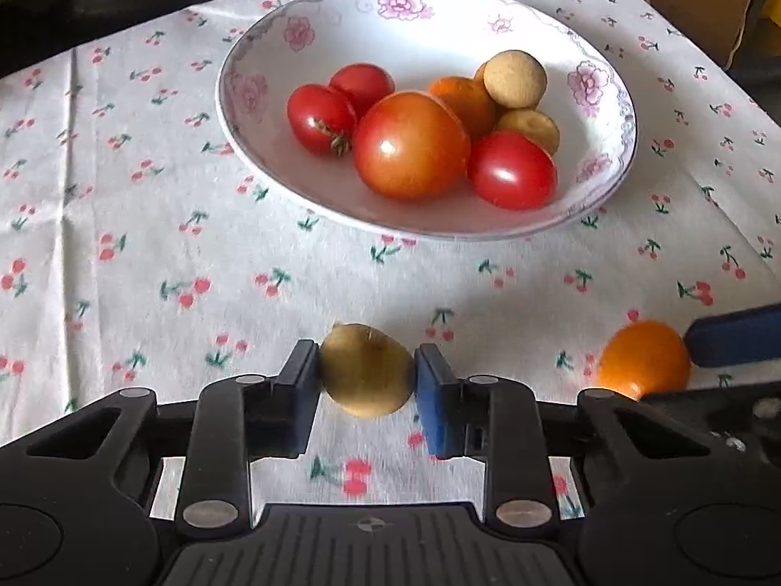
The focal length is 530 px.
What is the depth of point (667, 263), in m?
0.19
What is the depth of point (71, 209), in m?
0.20
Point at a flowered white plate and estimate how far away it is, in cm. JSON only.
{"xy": [425, 31], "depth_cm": 26.8}
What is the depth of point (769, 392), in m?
0.09
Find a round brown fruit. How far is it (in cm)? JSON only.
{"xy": [515, 76], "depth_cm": 19.6}
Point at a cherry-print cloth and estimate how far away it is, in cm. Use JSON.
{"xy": [73, 237], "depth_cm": 19.2}
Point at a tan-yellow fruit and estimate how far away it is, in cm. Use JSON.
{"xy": [365, 368], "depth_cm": 13.5}
